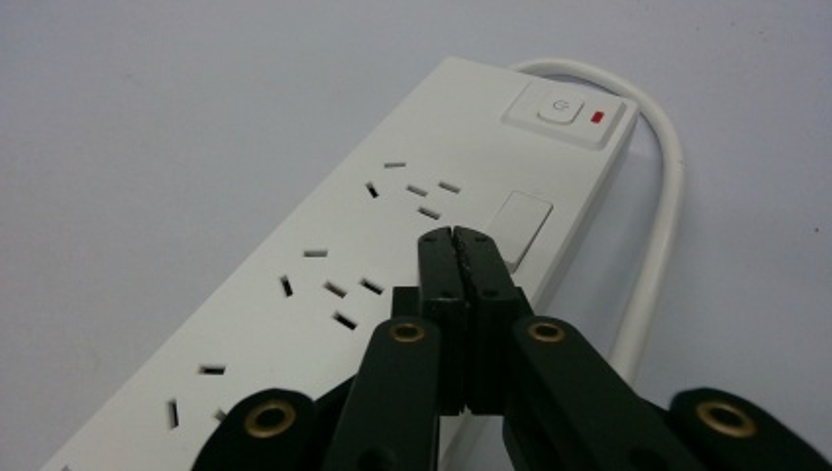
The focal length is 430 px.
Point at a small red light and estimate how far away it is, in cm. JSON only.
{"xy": [599, 118], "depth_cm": 15.2}
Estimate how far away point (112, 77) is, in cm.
27.1
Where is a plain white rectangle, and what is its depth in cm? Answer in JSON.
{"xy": [522, 226], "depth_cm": 12.9}
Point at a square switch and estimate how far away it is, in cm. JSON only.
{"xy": [560, 110], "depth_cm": 15.6}
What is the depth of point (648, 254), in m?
0.130
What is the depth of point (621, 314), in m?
0.135
